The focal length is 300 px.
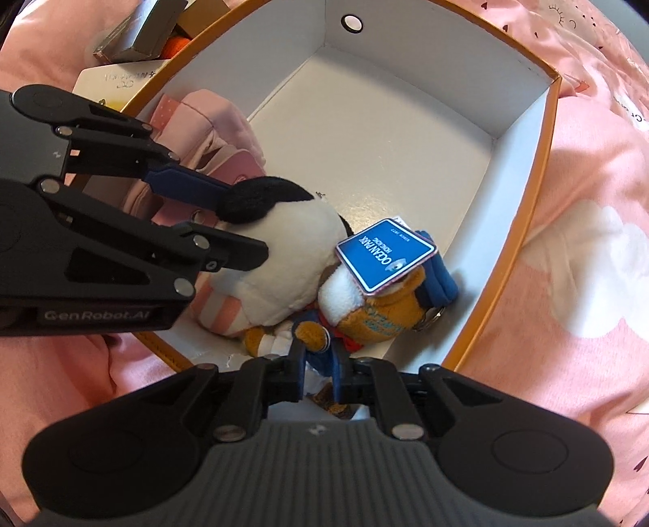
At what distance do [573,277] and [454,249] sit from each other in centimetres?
9.8

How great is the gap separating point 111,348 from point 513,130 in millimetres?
392

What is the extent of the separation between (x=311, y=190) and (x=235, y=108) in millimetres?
95

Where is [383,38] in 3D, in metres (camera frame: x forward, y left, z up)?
(0.219, -0.061, 0.221)

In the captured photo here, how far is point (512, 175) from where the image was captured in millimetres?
165

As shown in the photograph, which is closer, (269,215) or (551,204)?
(269,215)

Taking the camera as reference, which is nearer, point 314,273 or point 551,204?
point 314,273

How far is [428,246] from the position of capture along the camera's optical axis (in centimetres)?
13.5

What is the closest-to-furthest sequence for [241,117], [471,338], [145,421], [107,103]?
[145,421] < [471,338] < [241,117] < [107,103]

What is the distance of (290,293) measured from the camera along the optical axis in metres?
0.167

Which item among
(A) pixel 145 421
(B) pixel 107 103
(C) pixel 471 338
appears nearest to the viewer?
(A) pixel 145 421

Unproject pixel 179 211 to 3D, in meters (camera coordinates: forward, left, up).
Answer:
(0.166, 0.084, 0.037)

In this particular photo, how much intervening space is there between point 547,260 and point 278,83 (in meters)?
0.283

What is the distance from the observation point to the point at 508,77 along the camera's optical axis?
17.8cm

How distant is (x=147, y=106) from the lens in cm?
14.4

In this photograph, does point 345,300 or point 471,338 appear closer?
point 471,338

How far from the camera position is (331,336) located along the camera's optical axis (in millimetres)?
164

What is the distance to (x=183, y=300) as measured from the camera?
90 mm

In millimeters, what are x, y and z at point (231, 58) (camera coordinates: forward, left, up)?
(176, 64, 158)

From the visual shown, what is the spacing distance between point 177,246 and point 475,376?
7.25 inches

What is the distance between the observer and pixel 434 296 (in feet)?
0.490

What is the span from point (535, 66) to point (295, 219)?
22.7cm

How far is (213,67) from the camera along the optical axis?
16.9 centimetres
